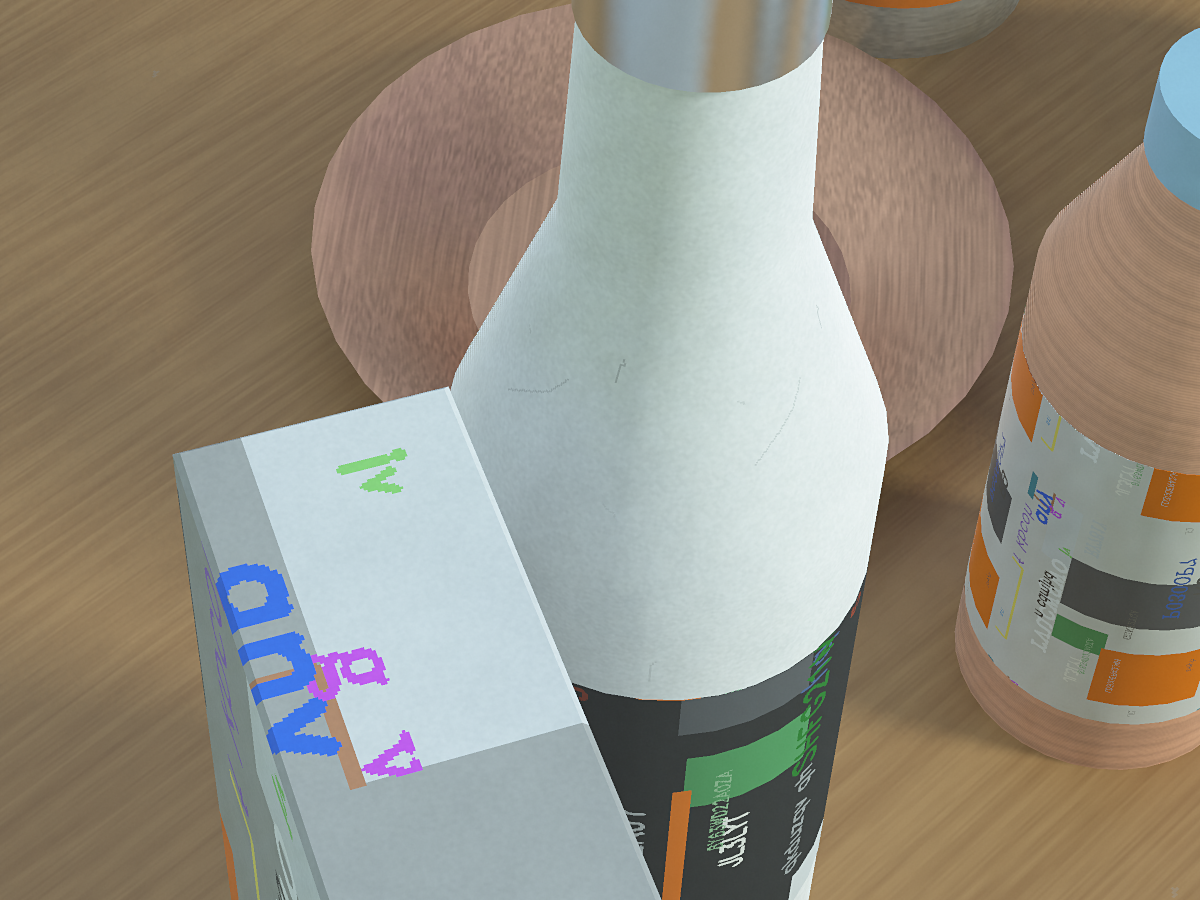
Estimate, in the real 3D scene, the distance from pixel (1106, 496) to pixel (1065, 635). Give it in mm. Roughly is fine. About 39 millimetres.
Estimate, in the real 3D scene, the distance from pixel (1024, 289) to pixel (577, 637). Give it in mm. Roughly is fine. About 238 millimetres.
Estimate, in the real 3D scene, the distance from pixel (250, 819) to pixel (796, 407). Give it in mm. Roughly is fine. About 87 millimetres.
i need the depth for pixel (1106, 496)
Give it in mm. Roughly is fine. About 465 millimetres.
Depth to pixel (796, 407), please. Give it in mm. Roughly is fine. About 363 millimetres.
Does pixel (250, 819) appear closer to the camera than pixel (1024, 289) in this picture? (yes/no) Yes.
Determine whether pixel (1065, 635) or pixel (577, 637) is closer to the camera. Pixel (577, 637).
